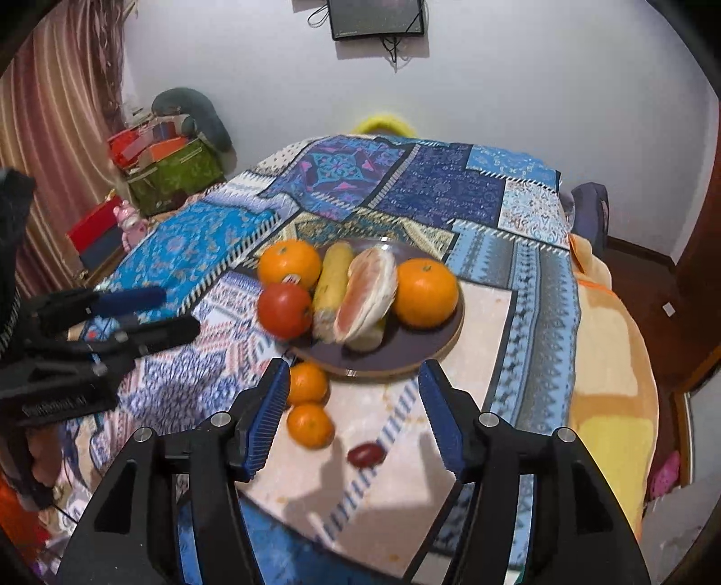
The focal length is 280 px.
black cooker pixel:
Not visible.
